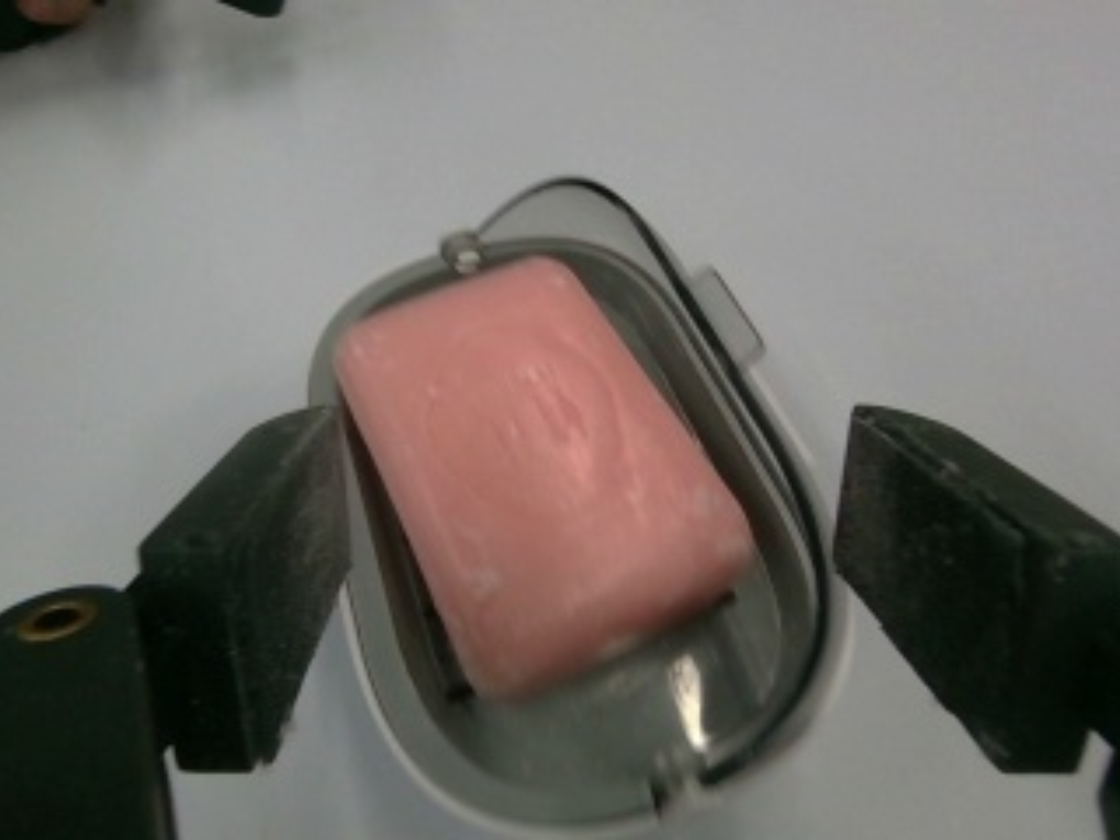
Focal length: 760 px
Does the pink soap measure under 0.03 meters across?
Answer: no
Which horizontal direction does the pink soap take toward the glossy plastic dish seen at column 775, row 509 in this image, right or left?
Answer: right
